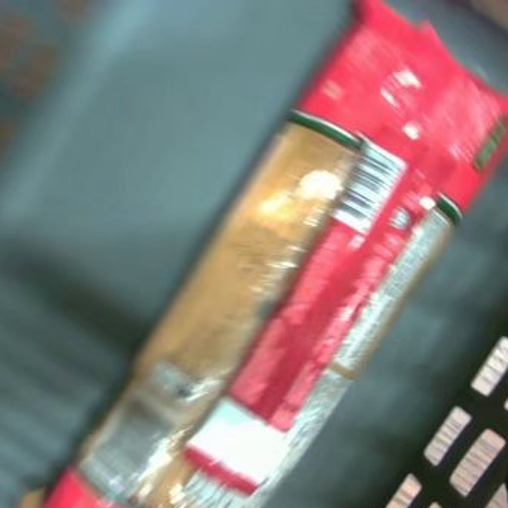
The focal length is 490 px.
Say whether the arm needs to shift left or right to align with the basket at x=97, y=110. Left
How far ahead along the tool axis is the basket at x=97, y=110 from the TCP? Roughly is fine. 7 inches
